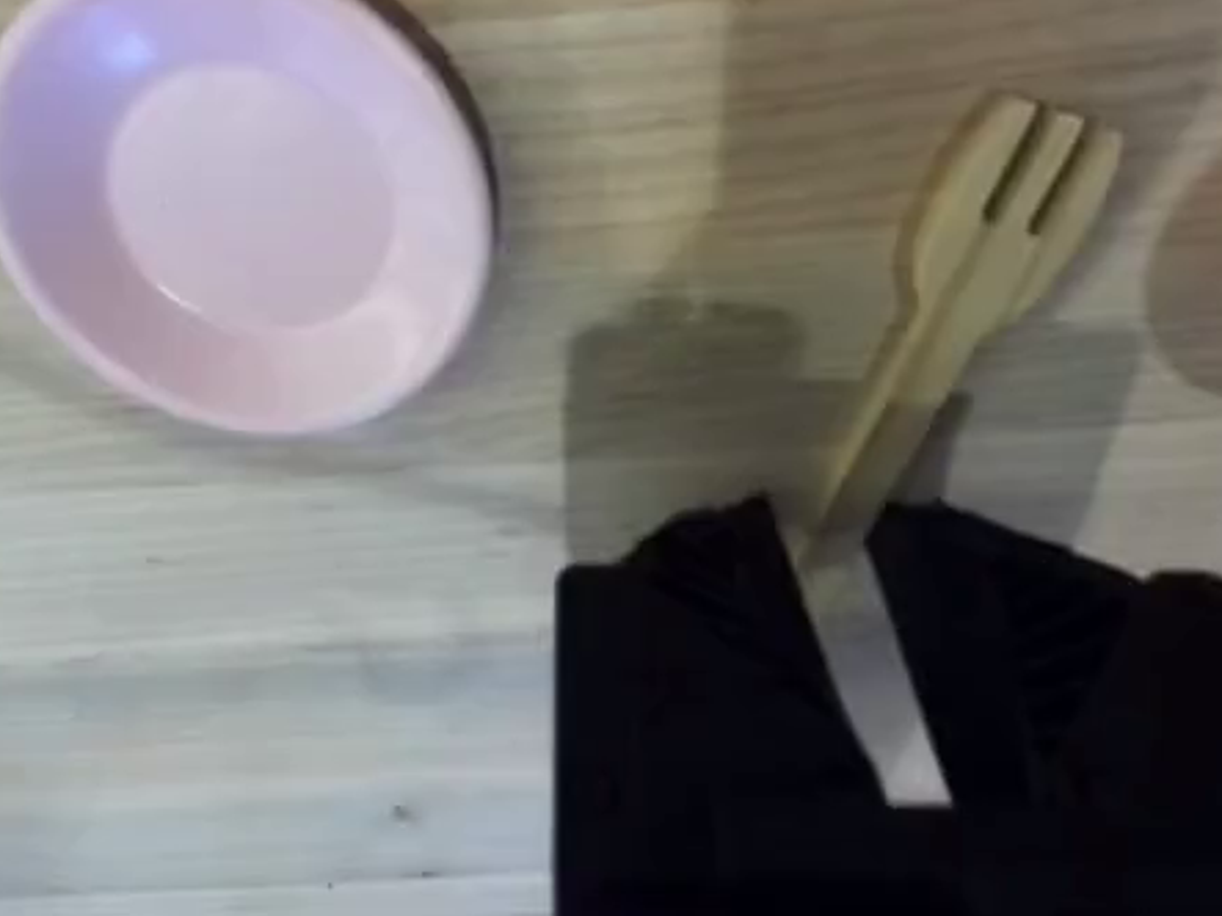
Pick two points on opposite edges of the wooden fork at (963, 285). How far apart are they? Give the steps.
Actual size ≈ 9.0 cm
Opposite edges: (825, 535), (1060, 111)
Apparent size = √((1060 − 825)² + (535 − 111)²) = 485 px
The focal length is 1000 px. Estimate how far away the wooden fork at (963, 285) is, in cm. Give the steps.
Distance = focal length × actual size ÷ apparent size = 1000 × 9.0 ÷ 485 = 18.6 cm
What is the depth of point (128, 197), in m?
0.163
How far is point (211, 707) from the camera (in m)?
0.238
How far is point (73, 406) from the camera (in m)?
0.191
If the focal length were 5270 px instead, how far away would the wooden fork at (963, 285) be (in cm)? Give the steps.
Distance = focal length × actual size ÷ apparent size = 5270 × 9.0 ÷ 485 = 97.8 cm
